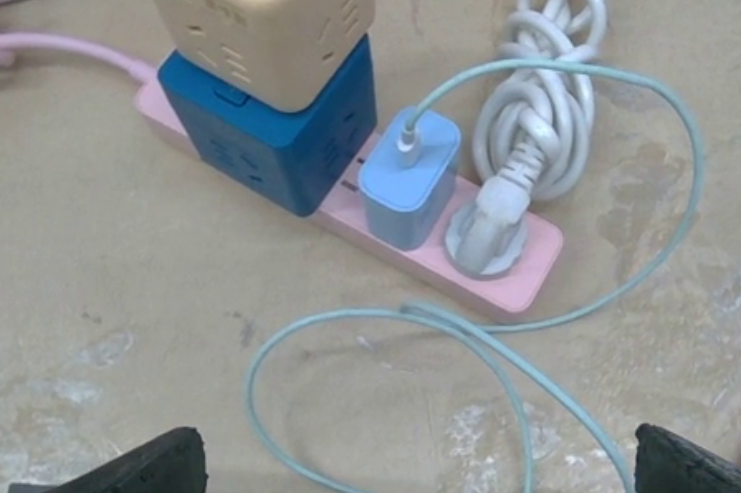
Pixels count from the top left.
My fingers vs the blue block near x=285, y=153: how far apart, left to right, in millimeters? For the blue block near x=285, y=153: 49 mm left.
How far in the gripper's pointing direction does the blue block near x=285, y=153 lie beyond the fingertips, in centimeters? 13.8 cm along the approach axis.
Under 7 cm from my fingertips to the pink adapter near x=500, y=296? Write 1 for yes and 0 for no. 0
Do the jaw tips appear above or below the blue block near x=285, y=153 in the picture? The jaw tips appear below the blue block near x=285, y=153 in the picture.
